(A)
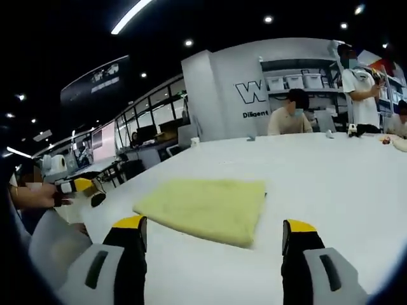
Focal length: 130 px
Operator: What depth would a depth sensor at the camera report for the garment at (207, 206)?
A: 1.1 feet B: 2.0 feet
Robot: A: 1.1 feet
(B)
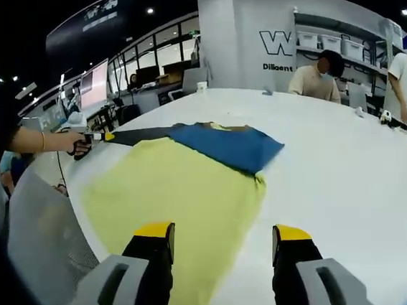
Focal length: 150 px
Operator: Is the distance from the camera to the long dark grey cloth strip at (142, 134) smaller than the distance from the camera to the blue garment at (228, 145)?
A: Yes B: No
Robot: B: No
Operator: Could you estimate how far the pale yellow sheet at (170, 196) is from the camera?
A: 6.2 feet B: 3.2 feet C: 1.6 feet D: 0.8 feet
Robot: D: 0.8 feet
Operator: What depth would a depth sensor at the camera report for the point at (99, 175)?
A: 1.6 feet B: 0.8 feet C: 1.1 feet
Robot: C: 1.1 feet
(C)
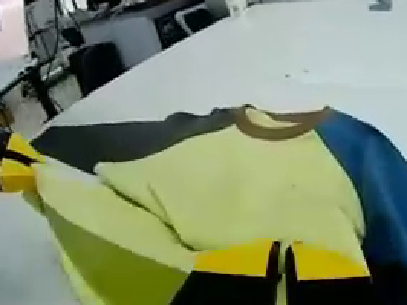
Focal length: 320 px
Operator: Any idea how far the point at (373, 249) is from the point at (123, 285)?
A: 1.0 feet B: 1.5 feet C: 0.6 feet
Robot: C: 0.6 feet
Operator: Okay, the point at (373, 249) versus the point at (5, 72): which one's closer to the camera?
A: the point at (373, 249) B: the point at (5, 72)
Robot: A: the point at (373, 249)
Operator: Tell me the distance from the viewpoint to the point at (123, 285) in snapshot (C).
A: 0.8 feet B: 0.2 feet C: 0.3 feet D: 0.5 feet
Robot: A: 0.8 feet
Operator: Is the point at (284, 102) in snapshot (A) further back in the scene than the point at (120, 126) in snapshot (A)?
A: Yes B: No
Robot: B: No
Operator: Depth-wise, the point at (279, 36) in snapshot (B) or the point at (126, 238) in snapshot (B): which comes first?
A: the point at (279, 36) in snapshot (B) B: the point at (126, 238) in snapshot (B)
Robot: B: the point at (126, 238) in snapshot (B)
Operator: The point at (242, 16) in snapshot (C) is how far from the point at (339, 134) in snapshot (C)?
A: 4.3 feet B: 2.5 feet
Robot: B: 2.5 feet
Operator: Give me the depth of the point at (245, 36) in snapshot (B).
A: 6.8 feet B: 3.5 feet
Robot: A: 6.8 feet
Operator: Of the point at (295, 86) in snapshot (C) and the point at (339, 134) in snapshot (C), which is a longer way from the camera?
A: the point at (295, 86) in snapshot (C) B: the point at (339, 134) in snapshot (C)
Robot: A: the point at (295, 86) in snapshot (C)
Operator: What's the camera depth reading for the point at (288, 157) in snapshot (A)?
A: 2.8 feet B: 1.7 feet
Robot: B: 1.7 feet
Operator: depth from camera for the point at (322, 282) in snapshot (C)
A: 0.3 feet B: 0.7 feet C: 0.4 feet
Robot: A: 0.3 feet
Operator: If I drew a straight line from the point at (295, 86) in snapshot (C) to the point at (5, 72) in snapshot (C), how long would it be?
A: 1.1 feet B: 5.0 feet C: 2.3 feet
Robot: C: 2.3 feet
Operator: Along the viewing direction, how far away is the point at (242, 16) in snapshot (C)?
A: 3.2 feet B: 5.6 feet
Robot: A: 3.2 feet
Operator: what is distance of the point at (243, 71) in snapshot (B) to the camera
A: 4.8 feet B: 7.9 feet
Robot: B: 7.9 feet
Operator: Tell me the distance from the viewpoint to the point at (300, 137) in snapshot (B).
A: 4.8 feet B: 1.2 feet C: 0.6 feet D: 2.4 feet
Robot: B: 1.2 feet
